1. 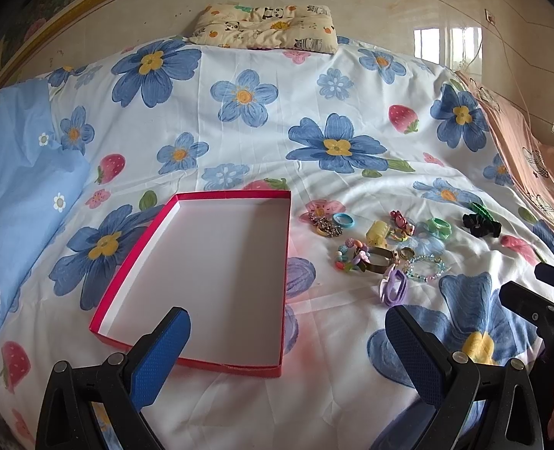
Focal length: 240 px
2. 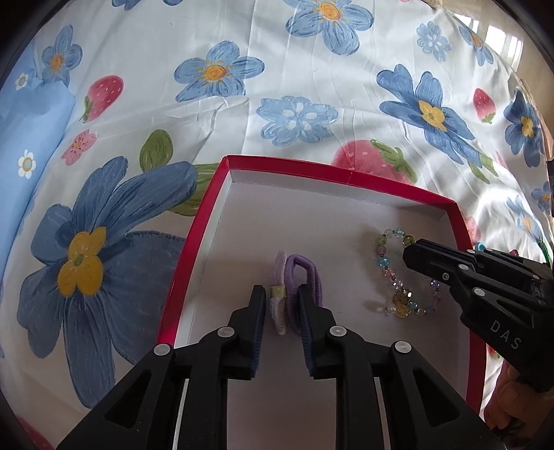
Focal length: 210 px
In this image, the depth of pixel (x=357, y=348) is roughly 0.067 metres.
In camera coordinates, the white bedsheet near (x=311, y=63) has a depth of 0.271 metres.
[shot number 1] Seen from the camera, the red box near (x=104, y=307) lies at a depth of 0.208 metres.
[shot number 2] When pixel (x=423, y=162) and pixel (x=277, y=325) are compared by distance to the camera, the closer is pixel (x=277, y=325).
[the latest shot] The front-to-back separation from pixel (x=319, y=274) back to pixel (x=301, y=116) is 0.118 metres.
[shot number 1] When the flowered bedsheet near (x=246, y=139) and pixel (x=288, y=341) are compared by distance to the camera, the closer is pixel (x=288, y=341).
